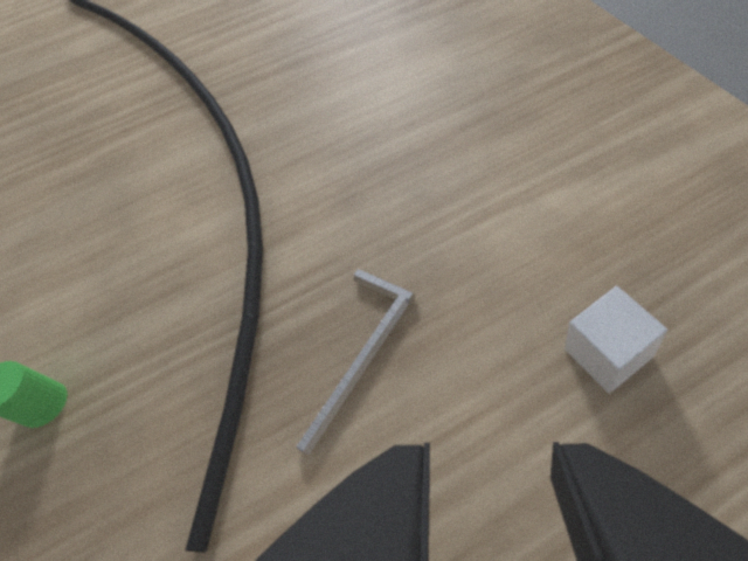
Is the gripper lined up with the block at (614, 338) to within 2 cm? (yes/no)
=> No.
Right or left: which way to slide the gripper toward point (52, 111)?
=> The answer is left.
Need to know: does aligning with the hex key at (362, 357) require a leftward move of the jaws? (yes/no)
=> Yes.
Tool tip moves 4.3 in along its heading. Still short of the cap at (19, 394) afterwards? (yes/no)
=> No.
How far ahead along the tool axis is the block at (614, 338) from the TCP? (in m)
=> Close to 0.059 m.
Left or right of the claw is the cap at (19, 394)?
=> From what I can see, left.
